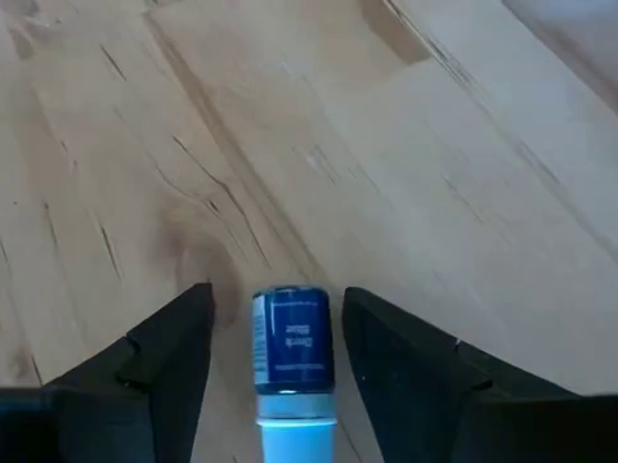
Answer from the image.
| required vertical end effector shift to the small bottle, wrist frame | 0.01 m down |
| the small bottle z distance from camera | 0.09 m |
